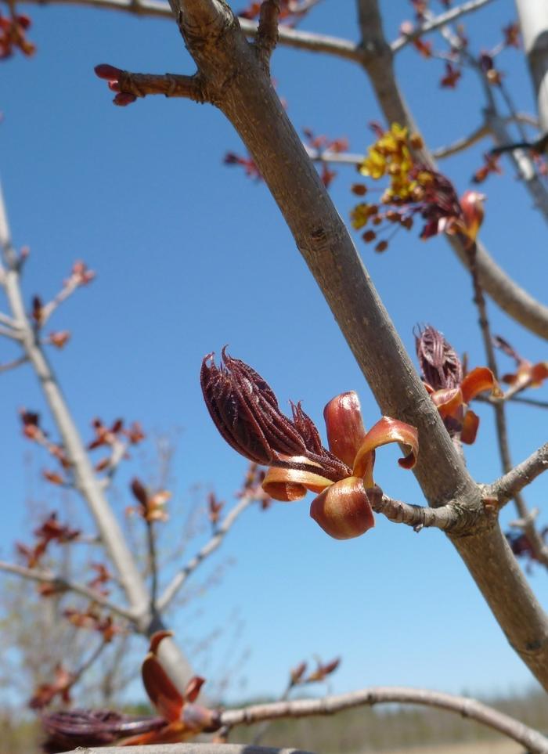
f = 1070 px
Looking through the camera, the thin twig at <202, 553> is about 0.443 m away.
